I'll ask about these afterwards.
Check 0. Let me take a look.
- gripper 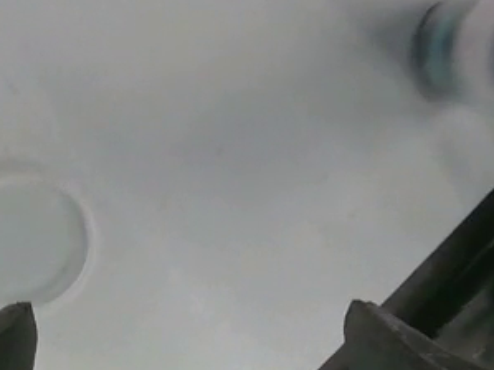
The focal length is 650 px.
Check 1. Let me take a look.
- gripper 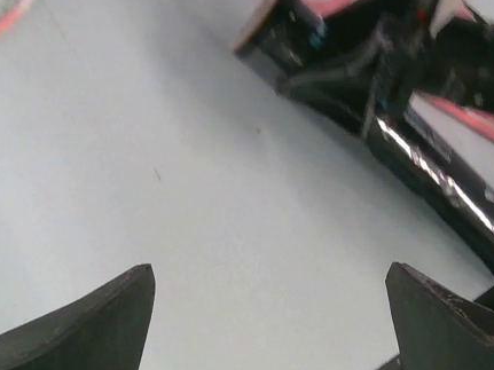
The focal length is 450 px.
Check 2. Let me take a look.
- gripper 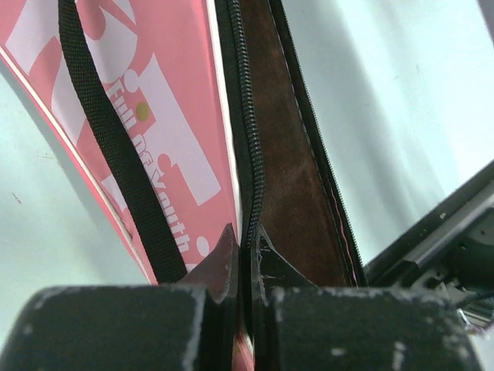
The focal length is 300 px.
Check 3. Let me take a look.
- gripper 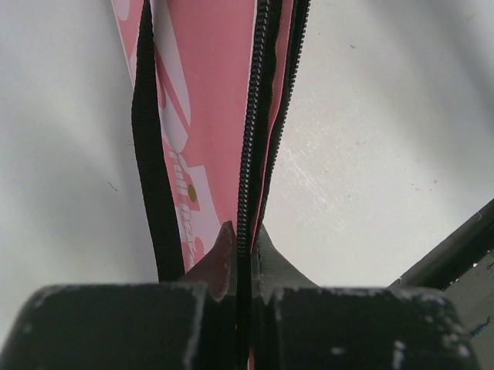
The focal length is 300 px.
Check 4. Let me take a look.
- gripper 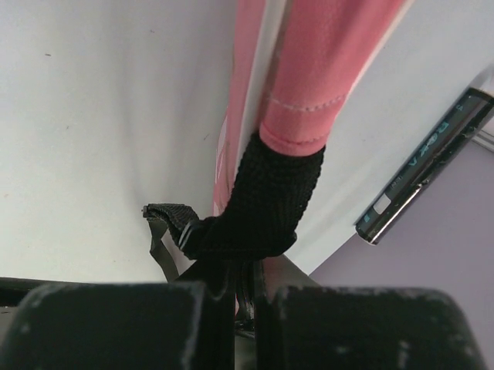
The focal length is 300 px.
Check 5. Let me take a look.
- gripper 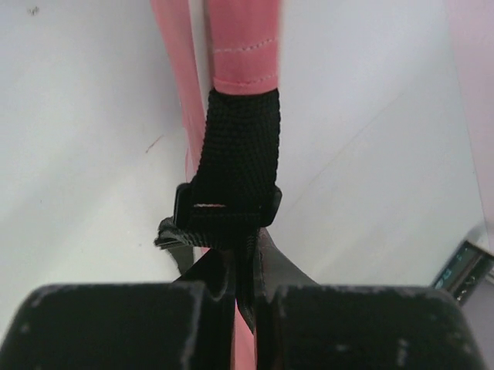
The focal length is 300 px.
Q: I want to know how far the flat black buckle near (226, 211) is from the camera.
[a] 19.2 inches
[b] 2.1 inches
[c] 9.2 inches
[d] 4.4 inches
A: [d] 4.4 inches
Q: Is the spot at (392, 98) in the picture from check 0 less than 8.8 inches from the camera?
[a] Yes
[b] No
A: [b] No
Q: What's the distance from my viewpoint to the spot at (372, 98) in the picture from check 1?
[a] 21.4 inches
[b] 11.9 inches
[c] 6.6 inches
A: [b] 11.9 inches
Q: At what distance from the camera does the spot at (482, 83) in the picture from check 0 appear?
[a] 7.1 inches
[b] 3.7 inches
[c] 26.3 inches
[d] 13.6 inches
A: [d] 13.6 inches
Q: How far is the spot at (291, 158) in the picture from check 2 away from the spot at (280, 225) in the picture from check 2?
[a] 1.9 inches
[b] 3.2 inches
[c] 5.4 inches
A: [a] 1.9 inches
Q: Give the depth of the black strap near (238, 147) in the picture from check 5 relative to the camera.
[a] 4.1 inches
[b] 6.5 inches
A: [a] 4.1 inches
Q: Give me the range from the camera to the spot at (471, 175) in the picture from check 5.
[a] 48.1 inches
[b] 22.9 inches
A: [b] 22.9 inches
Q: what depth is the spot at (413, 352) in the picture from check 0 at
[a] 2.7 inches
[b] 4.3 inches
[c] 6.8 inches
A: [b] 4.3 inches
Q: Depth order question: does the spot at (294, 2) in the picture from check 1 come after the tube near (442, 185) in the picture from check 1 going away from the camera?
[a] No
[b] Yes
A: [a] No
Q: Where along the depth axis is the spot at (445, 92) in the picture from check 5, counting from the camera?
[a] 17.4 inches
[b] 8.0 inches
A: [a] 17.4 inches
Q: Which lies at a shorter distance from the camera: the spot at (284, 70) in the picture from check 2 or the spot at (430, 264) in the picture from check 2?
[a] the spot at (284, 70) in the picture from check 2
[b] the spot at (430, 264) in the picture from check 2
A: [a] the spot at (284, 70) in the picture from check 2
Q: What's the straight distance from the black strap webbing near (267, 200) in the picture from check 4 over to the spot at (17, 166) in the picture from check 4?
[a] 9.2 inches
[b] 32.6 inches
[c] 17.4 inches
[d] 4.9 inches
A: [a] 9.2 inches
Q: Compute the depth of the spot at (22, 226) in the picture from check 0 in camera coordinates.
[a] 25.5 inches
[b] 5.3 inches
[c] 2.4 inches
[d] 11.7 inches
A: [d] 11.7 inches
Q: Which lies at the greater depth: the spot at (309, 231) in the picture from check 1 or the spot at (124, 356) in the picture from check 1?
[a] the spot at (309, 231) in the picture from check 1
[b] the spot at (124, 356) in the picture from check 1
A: [a] the spot at (309, 231) in the picture from check 1
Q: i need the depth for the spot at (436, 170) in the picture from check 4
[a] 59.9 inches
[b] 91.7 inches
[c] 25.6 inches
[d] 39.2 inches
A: [c] 25.6 inches
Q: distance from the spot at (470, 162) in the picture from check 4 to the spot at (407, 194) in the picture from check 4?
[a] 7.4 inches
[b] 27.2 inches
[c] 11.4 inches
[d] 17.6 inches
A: [c] 11.4 inches
